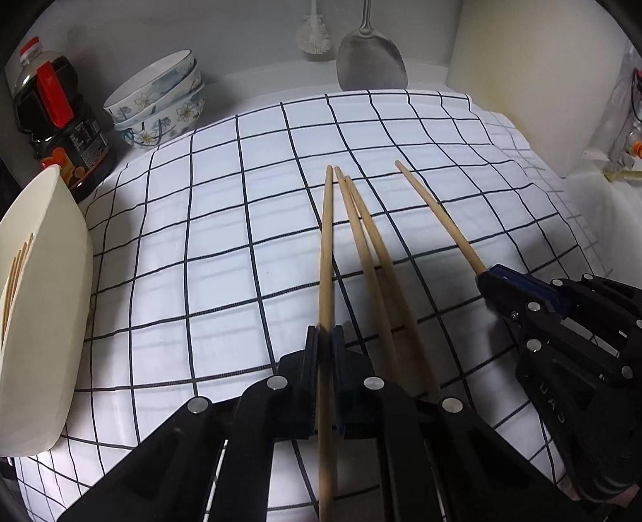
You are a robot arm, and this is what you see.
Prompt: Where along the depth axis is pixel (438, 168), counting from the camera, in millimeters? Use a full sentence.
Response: Seen from the camera, pixel (438, 168) lies at a depth of 199 millimeters.

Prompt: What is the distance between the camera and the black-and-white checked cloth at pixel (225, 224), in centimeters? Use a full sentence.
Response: Seen from the camera, the black-and-white checked cloth at pixel (225, 224) lies at a depth of 17.1 centimeters.

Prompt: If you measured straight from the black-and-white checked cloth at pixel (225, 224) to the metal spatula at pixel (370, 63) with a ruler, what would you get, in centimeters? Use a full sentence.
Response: The distance from the black-and-white checked cloth at pixel (225, 224) to the metal spatula at pixel (370, 63) is 24.6 centimeters.

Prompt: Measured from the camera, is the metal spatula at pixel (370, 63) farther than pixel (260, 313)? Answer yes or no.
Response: Yes.

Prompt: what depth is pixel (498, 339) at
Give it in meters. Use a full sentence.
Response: From where the picture was taken, pixel (498, 339) is about 0.122 meters away.

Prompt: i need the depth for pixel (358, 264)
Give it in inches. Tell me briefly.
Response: Pixel (358, 264) sits 6.0 inches from the camera.

